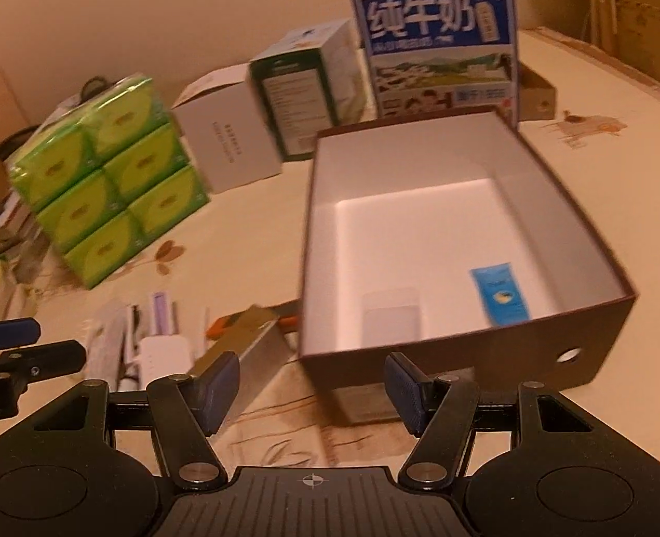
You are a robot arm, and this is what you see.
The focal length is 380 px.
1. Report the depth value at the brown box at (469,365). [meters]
Around 0.250 m
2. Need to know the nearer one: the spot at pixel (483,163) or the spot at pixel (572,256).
The spot at pixel (572,256)
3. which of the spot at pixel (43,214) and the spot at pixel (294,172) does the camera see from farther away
The spot at pixel (294,172)
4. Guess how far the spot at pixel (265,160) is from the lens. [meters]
Around 0.644 m
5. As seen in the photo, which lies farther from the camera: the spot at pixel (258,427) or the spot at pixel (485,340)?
The spot at pixel (258,427)
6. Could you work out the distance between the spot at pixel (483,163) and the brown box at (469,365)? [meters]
Around 0.357 m
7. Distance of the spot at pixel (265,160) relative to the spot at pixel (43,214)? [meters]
Around 0.380 m
